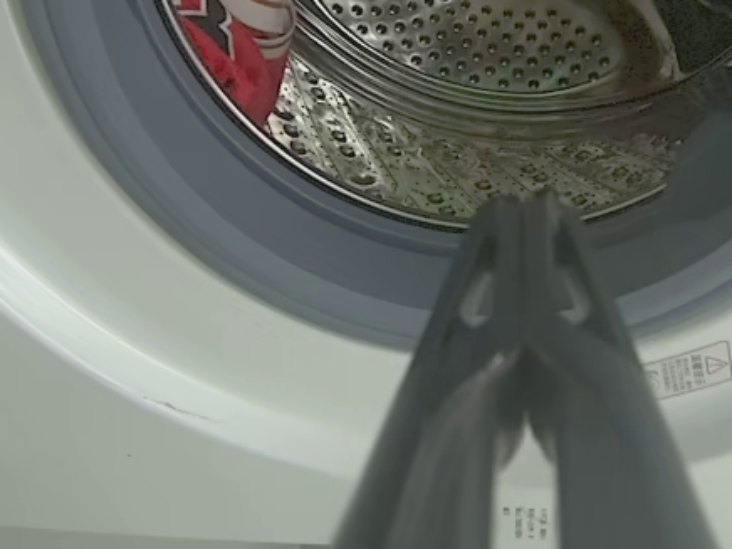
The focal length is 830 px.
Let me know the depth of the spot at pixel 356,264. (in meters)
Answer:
0.419 meters
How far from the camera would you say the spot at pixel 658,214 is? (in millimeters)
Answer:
389 millimeters
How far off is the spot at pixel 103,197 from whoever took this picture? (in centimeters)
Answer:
39.4 centimeters
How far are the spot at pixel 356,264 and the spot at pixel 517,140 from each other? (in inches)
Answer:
14.2 inches
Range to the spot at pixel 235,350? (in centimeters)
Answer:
43.8 centimeters
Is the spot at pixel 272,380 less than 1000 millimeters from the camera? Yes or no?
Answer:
yes
